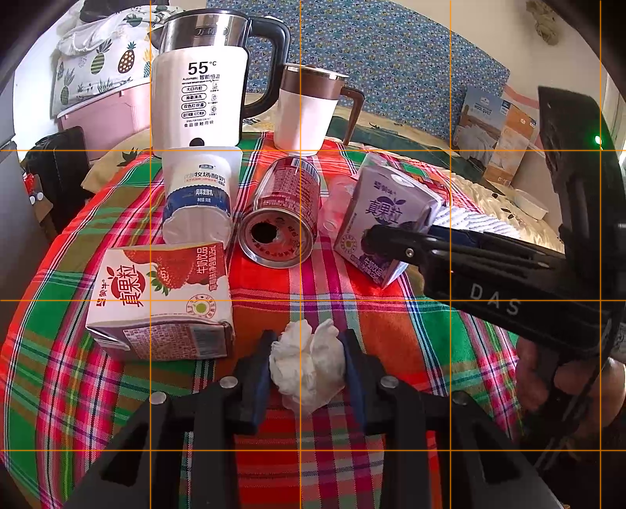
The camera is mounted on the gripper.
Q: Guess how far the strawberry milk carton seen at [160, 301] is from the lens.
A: 9.2 cm
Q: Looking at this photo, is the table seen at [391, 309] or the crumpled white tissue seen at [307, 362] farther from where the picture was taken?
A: the table
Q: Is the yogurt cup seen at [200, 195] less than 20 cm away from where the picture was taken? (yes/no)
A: yes
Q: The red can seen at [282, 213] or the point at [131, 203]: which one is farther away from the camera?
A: the point at [131, 203]
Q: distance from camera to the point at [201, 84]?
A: 20.1 cm
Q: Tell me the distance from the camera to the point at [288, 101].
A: 26.0 cm
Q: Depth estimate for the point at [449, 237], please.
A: 14.5 cm
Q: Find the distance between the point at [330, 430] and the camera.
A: 9.9 cm
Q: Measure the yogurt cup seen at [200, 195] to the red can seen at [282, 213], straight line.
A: 5.0 cm
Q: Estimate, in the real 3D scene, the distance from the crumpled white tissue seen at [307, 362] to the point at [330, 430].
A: 4.0 cm
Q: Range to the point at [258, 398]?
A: 7.4 cm
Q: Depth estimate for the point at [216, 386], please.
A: 7.4 cm
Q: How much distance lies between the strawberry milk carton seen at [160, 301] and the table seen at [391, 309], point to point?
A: 13.9 cm
